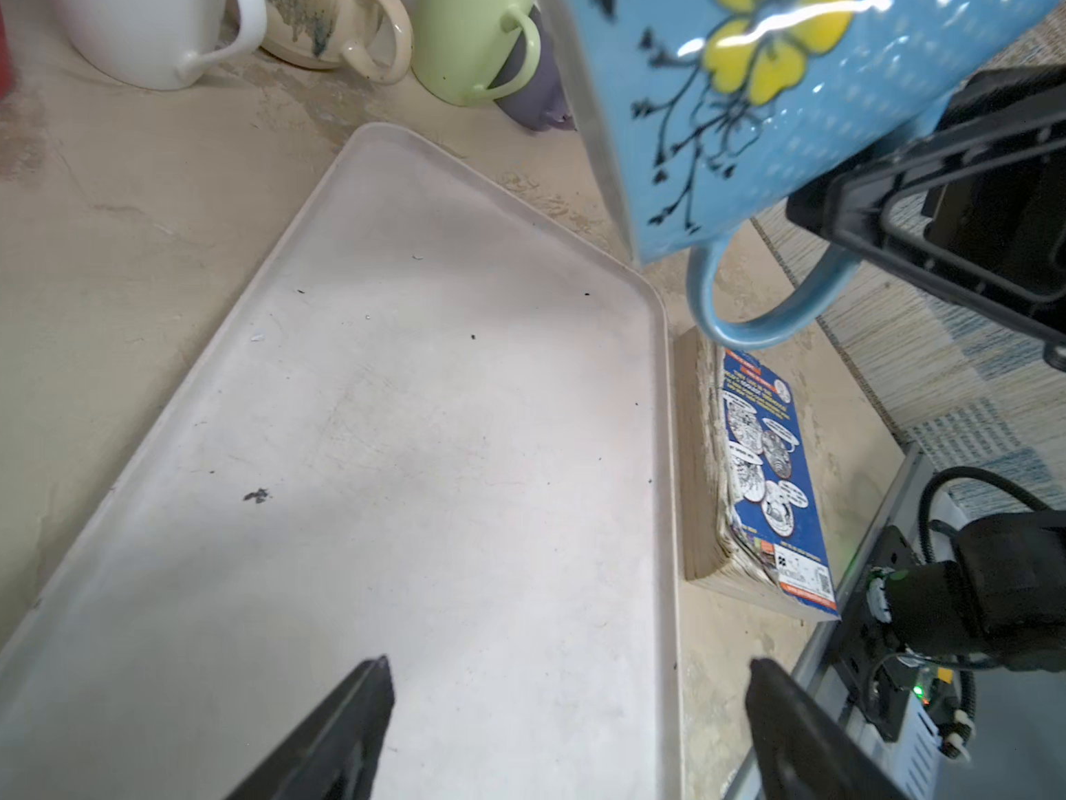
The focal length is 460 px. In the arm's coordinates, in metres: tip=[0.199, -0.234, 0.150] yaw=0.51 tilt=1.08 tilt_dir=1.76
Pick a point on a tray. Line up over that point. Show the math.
Tray: at (397, 484)
Spot straight below the gripper: (399, 654)
Offset right in the image ≈ -0.013 m
Offset up in the image ≈ 0.069 m
Image right, in the arm's axes = (cos(yaw), sin(yaw)) = (cos(0.51), sin(0.51)) = (0.873, 0.488)
Image up, in the arm's axes = (-sin(yaw), cos(yaw)) = (-0.488, 0.873)
Move = offset right * image right + offset up * image up = -0.013 * (0.873, 0.488) + 0.069 * (-0.488, 0.873) = (-0.045, 0.054) m
Target = tip + move = (0.199, -0.234) + (-0.045, 0.054) = (0.154, -0.180) m
Distance to move = sqrt((-0.045)^2 + 0.054^2) = 0.070 m
Lined up to begin with (within 0.02 m)? 0.070 >= 0.02, so no
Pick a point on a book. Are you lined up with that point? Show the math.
Book: at (749, 530)
Spot straight below the gripper: (399, 654)
Offset right in the image ≈ 0.216 m
Offset up in the image ≈ 0.067 m
Image right, in the arm's axes = (cos(yaw), sin(yaw)) = (cos(0.51), sin(0.51)) = (0.873, 0.488)
Image up, in the arm's axes = (-sin(yaw), cos(yaw)) = (-0.488, 0.873)
Move = offset right * image right + offset up * image up = 0.216 * (0.873, 0.488) + 0.067 * (-0.488, 0.873) = (0.156, 0.164) m
Target = tip + move = (0.199, -0.234) + (0.156, 0.164) = (0.355, -0.070) m
Distance to move = sqrt(0.156^2 + 0.164^2) = 0.226 m
Lined up (within 0.02 m)? 0.226 >= 0.02, so no
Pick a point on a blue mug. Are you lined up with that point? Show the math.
Blue mug: at (736, 80)
Spot straight below the gripper: (399, 654)
Offset right in the image ≈ -0.002 m
Offset up in the image ≈ 0.082 m
Image right, in the arm's axes = (cos(yaw), sin(yaw)) = (cos(0.51), sin(0.51)) = (0.873, 0.488)
Image up, in the arm's axes = (-sin(yaw), cos(yaw)) = (-0.488, 0.873)
Move = offset right * image right + offset up * image up = -0.002 * (0.873, 0.488) + 0.082 * (-0.488, 0.873) = (-0.042, 0.071) m
Target = tip + move = (0.199, -0.234) + (-0.042, 0.071) = (0.157, -0.163) m
Distance to move = sqrt((-0.042)^2 + 0.071^2) = 0.082 m
Lined up (within 0.02 m)? 0.082 >= 0.02, so no
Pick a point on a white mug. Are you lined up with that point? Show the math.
White mug: at (139, 23)
Spot straight below the gripper: (399, 654)
Offset right in the image ≈ -0.172 m
Offset up in the image ≈ 0.246 m
Image right, in the arm's axes = (cos(yaw), sin(yaw)) = (cos(0.51), sin(0.51)) = (0.873, 0.488)
Image up, in the arm's axes = (-sin(yaw), cos(yaw)) = (-0.488, 0.873)
Move = offset right * image right + offset up * image up = -0.172 * (0.873, 0.488) + 0.246 * (-0.488, 0.873) = (-0.270, 0.131) m
Target = tip + move = (0.199, -0.234) + (-0.270, 0.131) = (-0.071, -0.103) m
Distance to move = sqrt((-0.270)^2 + 0.131^2) = 0.300 m
Lined up (within 0.02 m)? 0.300 >= 0.02, so no
